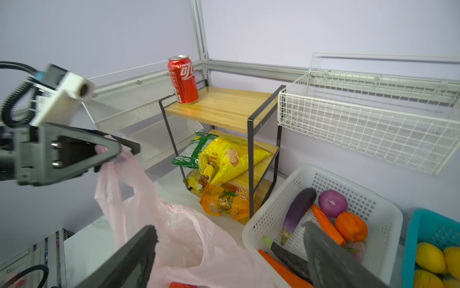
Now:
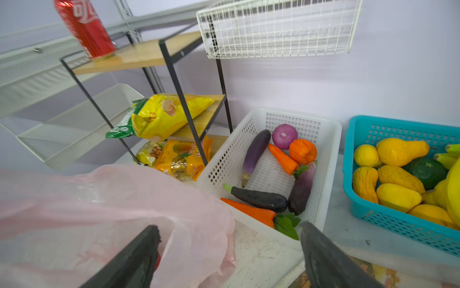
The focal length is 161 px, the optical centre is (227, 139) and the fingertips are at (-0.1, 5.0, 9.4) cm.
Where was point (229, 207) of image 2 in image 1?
[267, 266]
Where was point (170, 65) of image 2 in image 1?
[251, 136]
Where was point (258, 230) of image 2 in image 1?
out of view
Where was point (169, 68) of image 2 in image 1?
[249, 138]
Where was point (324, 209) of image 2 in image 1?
out of view
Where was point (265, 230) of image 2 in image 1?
out of view
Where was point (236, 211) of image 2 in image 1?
[273, 271]
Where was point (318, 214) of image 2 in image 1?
out of view
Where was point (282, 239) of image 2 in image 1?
out of view
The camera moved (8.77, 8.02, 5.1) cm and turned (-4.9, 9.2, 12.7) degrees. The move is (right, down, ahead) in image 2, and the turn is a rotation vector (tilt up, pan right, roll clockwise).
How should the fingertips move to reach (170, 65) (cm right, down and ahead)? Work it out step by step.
Match in image 1: (251, 136)
Lens distortion: small, but non-square pixels can throw off triangulation
Estimated depth ≈ 27.3 cm
Right of the camera ≈ -9.6 cm
Down from the camera ≈ -11.7 cm
From the fingertips = (right, down, depth) − fingertips = (-9.6, -11.7, 27.3) − (-0.1, 5.0, 9.4) = (-9.5, -16.7, 17.9) cm
Between the fingers? no
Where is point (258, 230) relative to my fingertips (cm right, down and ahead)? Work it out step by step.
Match in image 1: out of view, so can't triangulate
Estimated depth ≈ 28.3 cm
Right of the camera ≈ 5.5 cm
Down from the camera ≈ 15.0 cm
From the fingertips = (right, down, depth) − fingertips = (5.5, 15.0, 28.3) − (-0.1, 5.0, 9.4) = (5.6, 10.0, 18.9) cm
Between the fingers? no
